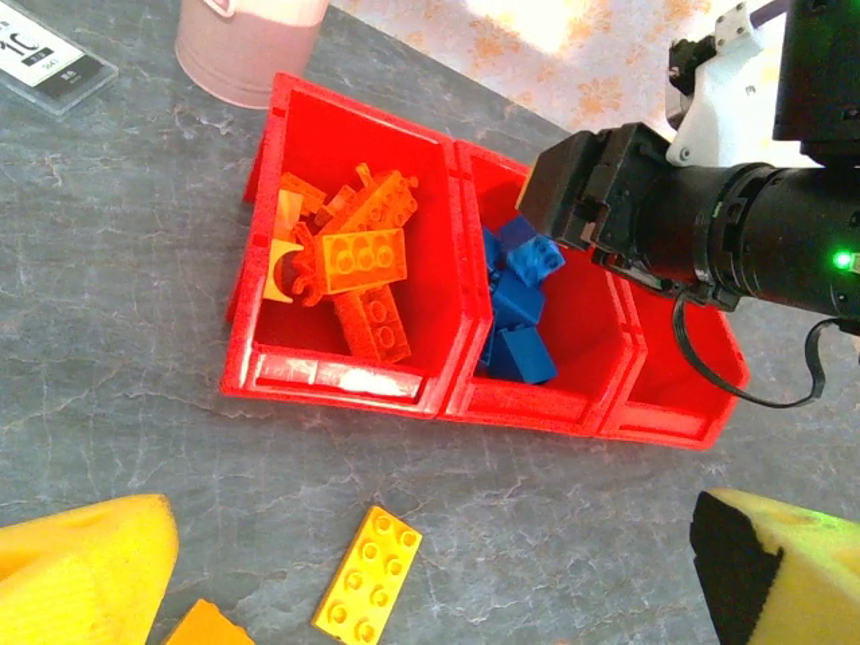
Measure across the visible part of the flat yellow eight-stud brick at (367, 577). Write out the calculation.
Real size ≈ 3.3 cm
Opposite edges: (341, 564), (398, 594)
Size in the image = √((398 - 341)² + (594 - 564)²) = 64 px
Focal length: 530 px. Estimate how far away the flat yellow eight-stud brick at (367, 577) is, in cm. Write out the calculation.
Depth = focal length · real size / size in the image = 530 · 3.3 / 64 = 27.3 cm
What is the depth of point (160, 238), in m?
0.307
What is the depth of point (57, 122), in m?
0.311
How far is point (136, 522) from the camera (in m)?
0.084
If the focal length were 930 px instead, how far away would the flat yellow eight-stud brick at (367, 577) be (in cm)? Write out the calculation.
Depth = focal length · real size / size in the image = 930 · 3.3 / 64 = 48.0 cm
